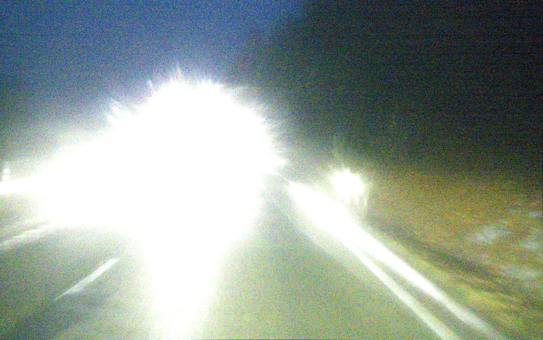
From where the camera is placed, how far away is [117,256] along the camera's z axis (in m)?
13.7

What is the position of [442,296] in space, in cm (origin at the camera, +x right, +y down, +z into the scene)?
(180, 134, 1013)

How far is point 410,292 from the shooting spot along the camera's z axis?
34.4 ft

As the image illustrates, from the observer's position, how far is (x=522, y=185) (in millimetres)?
16423

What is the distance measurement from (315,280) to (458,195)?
8618 millimetres

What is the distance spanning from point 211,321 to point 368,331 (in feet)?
4.60

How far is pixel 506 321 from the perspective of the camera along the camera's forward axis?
819 centimetres

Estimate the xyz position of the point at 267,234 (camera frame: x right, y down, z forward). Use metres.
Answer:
(-0.05, 1.23, 17.72)

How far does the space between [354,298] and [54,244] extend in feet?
23.2

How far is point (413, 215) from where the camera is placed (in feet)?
66.4

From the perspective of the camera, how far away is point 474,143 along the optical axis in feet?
78.9

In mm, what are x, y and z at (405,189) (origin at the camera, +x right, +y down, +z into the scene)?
(3504, 590, 24930)

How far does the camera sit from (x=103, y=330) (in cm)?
813

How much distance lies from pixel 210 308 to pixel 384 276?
3.49 m

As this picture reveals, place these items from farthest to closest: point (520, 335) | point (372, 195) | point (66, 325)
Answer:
point (372, 195), point (66, 325), point (520, 335)

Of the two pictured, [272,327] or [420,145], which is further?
[420,145]

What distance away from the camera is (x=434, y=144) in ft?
101

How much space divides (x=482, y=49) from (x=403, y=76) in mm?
14519

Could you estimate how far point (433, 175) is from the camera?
23409 millimetres

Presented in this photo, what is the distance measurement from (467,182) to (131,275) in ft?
33.5

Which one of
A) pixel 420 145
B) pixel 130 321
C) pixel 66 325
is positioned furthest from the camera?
pixel 420 145

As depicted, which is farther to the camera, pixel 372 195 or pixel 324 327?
pixel 372 195

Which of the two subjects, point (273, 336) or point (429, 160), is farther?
point (429, 160)
